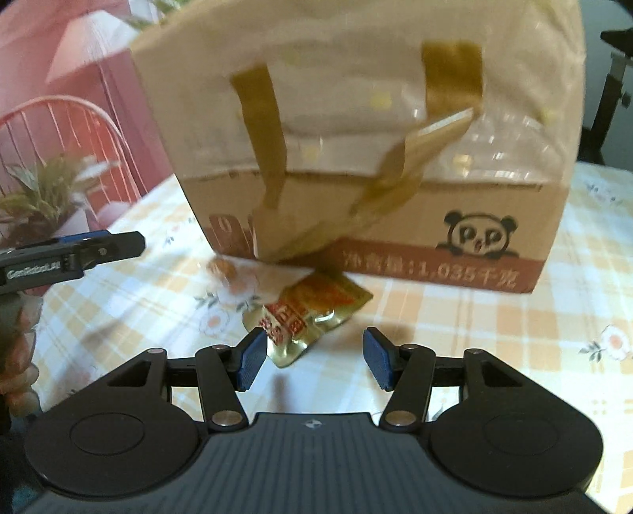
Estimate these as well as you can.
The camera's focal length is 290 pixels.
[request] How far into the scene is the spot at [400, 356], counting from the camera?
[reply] 9.2 cm
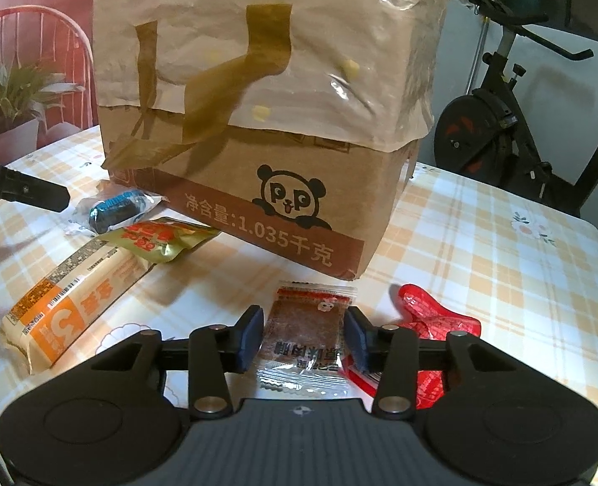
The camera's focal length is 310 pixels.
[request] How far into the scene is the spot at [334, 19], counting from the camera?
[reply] 11.7 cm
